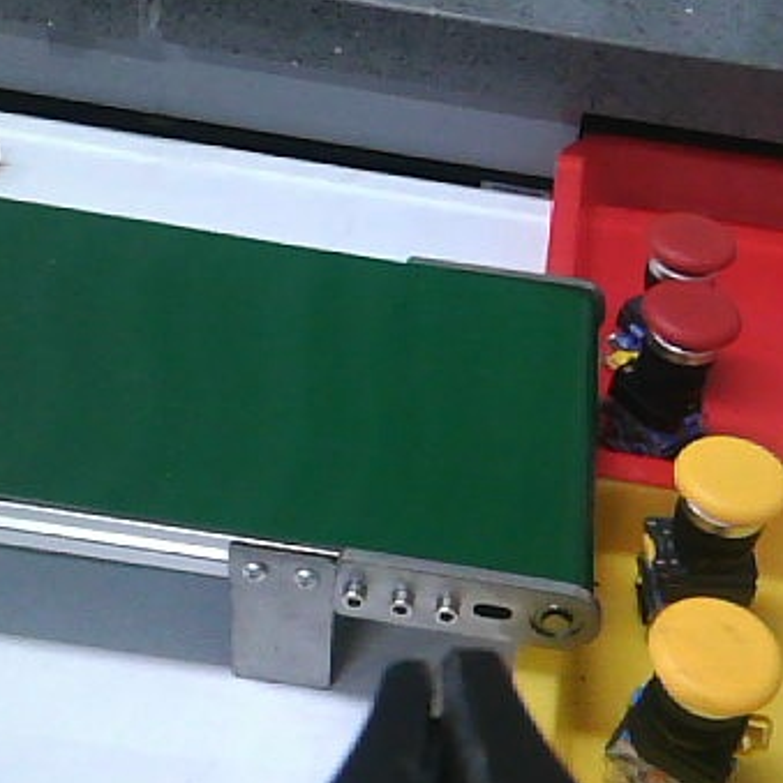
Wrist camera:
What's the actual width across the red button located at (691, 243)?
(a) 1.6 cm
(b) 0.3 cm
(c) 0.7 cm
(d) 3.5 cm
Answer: d
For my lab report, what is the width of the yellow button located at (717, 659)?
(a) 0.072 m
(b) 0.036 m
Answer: b
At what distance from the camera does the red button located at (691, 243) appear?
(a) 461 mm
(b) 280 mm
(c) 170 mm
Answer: a
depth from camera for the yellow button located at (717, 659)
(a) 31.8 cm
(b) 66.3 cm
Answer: a
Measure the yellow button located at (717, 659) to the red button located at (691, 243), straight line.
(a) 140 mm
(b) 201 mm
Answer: b
